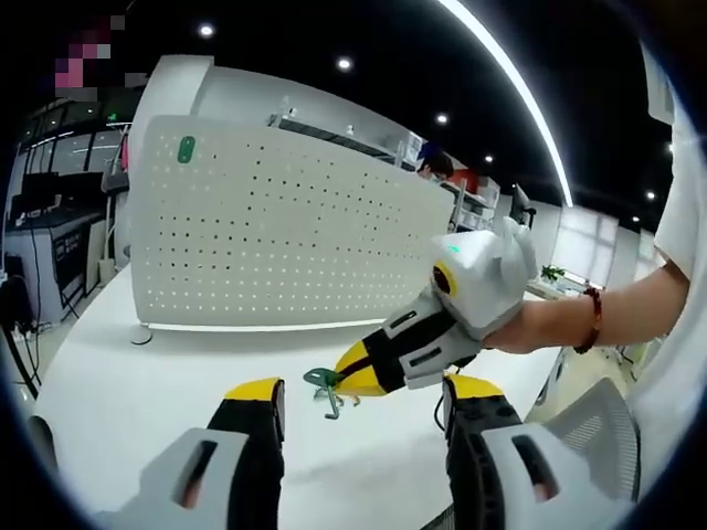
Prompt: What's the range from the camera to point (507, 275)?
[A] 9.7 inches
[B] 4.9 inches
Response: [B]

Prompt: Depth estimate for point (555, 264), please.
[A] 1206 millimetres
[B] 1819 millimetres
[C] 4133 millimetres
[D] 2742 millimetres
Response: [C]

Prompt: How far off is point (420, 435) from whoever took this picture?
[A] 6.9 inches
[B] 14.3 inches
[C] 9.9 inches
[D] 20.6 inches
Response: [C]

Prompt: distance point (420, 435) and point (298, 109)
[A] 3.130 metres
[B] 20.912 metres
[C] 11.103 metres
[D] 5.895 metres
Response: [A]

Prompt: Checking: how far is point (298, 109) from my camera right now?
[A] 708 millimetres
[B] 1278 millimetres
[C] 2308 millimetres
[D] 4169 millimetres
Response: [C]

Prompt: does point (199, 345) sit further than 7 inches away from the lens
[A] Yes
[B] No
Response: [A]

